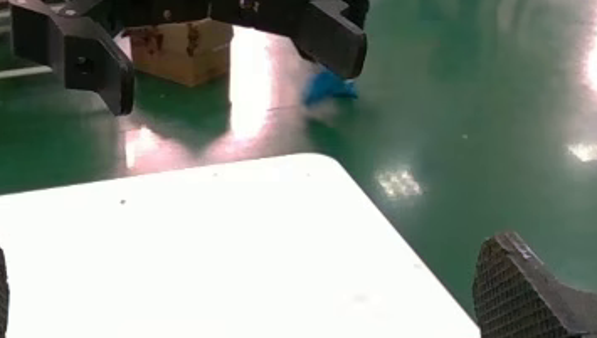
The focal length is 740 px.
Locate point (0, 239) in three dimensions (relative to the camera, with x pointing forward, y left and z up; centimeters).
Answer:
(96.6, 41.3, -9.7)

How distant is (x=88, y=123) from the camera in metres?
2.747

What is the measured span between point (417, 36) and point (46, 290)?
108.65 inches

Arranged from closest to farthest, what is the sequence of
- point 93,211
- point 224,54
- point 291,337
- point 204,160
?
1. point 291,337
2. point 93,211
3. point 204,160
4. point 224,54

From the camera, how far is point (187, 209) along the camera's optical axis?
1.032 metres

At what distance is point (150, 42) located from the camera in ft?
9.725

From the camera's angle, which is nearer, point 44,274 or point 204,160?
point 44,274

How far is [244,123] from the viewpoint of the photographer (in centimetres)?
266.8

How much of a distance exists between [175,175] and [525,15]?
289.4 centimetres

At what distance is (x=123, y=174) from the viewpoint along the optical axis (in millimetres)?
2421

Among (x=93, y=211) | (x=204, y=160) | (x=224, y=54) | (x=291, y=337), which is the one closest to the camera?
(x=291, y=337)

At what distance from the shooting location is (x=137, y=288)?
0.874 m

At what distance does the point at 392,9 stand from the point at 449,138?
52.35 inches

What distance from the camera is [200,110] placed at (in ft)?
9.159

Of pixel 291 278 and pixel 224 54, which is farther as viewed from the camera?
pixel 224 54

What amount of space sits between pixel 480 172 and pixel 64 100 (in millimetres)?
1644

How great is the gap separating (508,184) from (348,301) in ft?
5.172

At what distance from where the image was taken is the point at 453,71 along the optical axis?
307.6 cm

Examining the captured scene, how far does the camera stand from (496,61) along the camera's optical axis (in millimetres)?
3164

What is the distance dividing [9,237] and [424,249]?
1289mm

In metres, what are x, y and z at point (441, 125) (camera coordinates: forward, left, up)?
(2.665, -0.482, 0.147)

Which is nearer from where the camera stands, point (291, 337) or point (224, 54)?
point (291, 337)

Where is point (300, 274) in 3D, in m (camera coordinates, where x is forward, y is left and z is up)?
(0.904, 0.001, -0.130)
